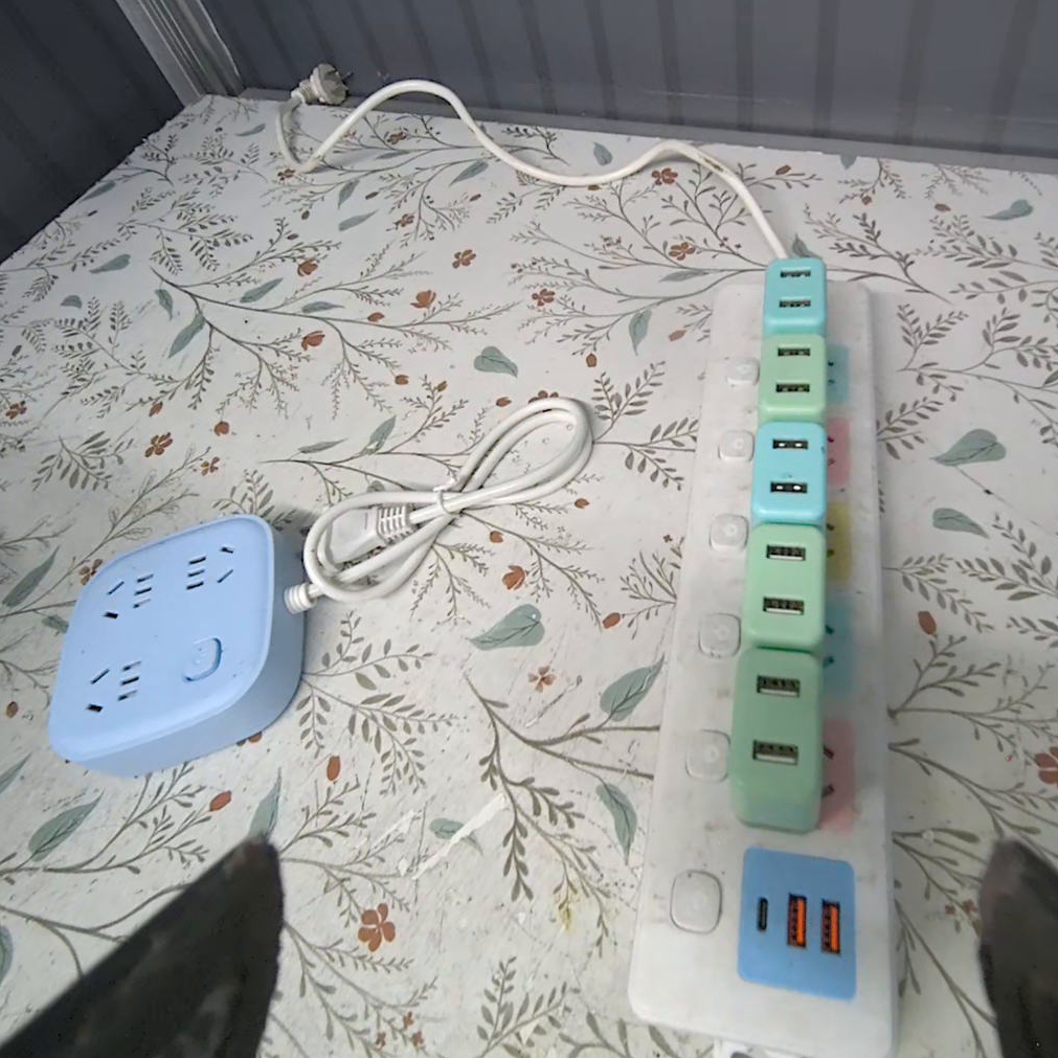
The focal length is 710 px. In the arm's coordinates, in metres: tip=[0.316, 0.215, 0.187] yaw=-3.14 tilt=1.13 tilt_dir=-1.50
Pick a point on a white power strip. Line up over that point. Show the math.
White power strip: pixel (685, 987)
Going straight down, the gripper lands at: (701, 978)
Offset right in the picture ≈ -0.004 m
Offset up in the picture ≈ -0.002 m
Picture right, in the arm's axes = (cos(yaw), sin(yaw)) = (cos(-3.14), sin(-3.14)) = (-1.000, -0.002)
Picture up, in the arm's axes = (-sin(yaw), cos(yaw)) = (0.002, -1.000)
Move = offset right * picture right + offset up * picture up = -0.004 * (-1.000, -0.002) + (-0.002) * (0.002, -1.000) = (0.004, 0.002) m
Target = tip + move = (0.316, 0.215) + (0.004, 0.002) = (0.320, 0.217) m
Distance to move = sqrt(0.004^2 + 0.002^2) = 0.004 m
Lined up to begin with (within 0.02 m)? 0.004 < 0.02, so yes
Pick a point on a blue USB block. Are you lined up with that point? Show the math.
Blue USB block: pixel (790, 447)
Going straight down, the gripper lands at: (701, 978)
Offset right in the picture ≈ 0.046 m
Offset up in the picture ≈ 0.145 m
Picture right, in the arm's axes = (cos(yaw), sin(yaw)) = (cos(-3.14), sin(-3.14)) = (-1.000, -0.002)
Picture up, in the arm's axes = (-sin(yaw), cos(yaw)) = (0.002, -1.000)
Move = offset right * picture right + offset up * picture up = 0.046 * (-1.000, -0.002) + 0.145 * (0.002, -1.000) = (-0.046, -0.145) m
Target = tip + move = (0.316, 0.215) + (-0.046, -0.145) = (0.270, 0.070) m
Distance to move = sqrt((-0.046)^2 + (-0.145)^2) = 0.152 m
Lined up (within 0.02 m)? 0.152 >= 0.02, so no
